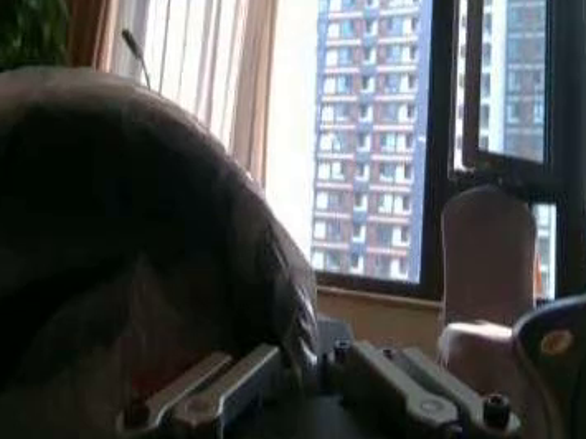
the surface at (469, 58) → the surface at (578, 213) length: 71 centimeters
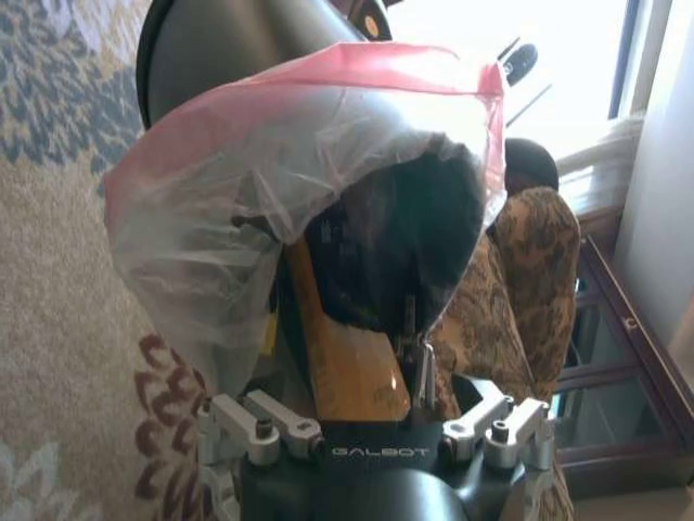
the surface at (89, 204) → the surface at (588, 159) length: 346 centimeters
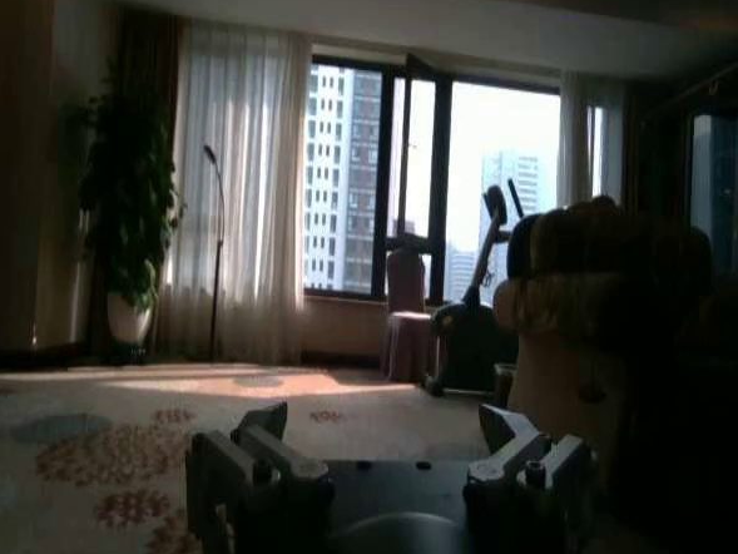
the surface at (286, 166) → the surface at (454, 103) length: 180 centimeters
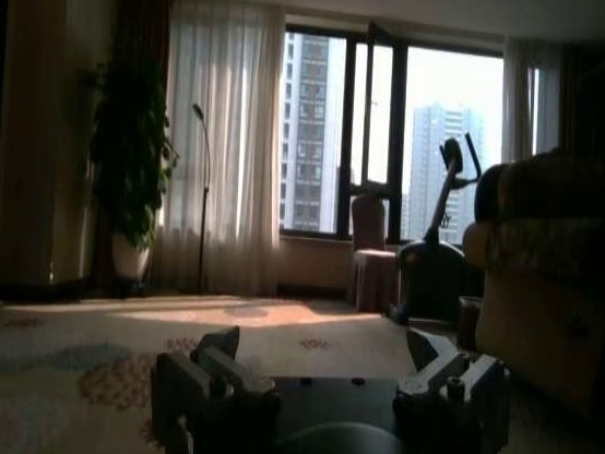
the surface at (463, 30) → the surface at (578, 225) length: 296 centimeters
